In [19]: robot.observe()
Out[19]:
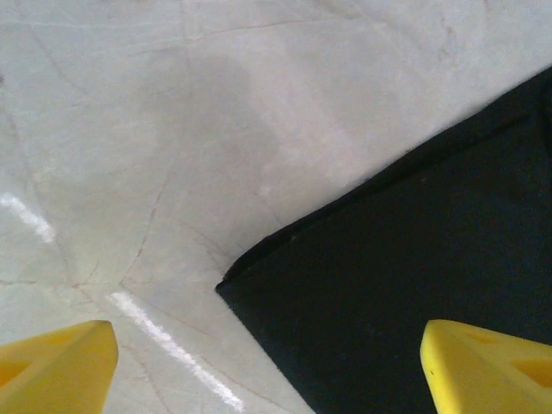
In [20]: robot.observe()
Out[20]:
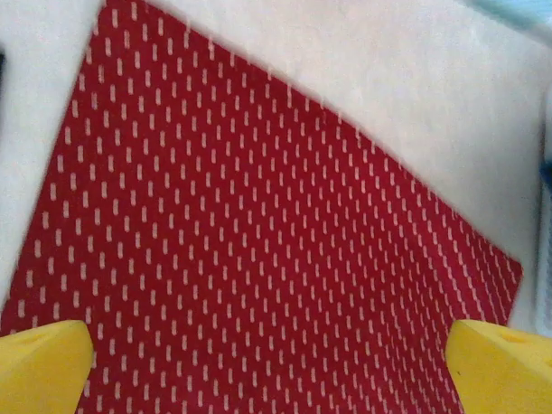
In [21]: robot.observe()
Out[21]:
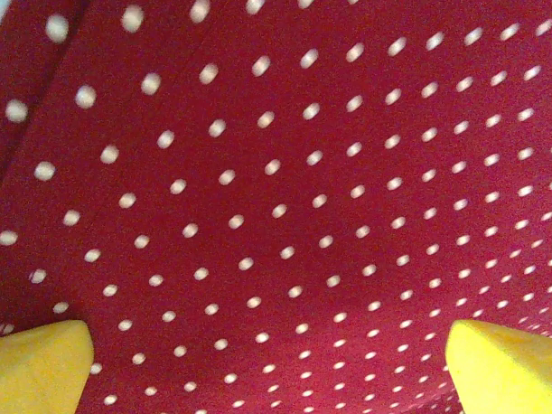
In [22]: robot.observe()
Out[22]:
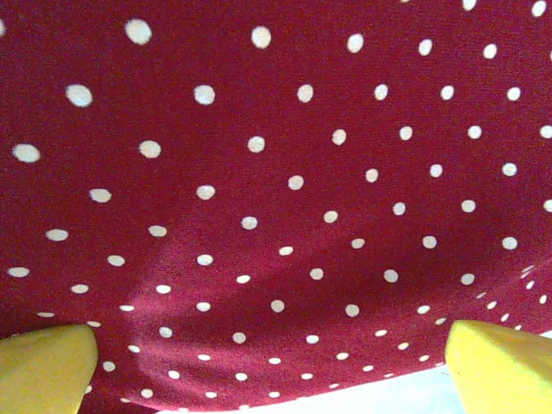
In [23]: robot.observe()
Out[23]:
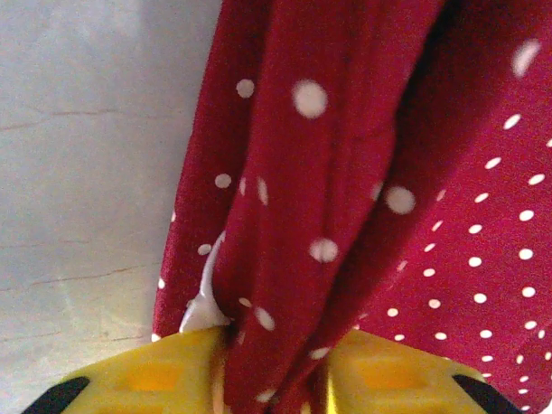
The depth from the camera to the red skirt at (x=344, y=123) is 5.1 centimetres.
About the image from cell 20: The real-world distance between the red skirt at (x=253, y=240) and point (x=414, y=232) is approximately 14.0 centimetres.
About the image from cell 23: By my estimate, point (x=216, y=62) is 6.3 centimetres from the camera.
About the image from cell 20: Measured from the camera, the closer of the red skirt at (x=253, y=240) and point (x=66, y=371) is point (x=66, y=371).
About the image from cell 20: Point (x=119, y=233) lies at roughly 21.6 centimetres from the camera.
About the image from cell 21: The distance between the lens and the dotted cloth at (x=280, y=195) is 8.9 centimetres.
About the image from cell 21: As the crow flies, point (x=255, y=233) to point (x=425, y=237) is 5.3 centimetres.
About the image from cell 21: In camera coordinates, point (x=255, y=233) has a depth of 9.2 centimetres.
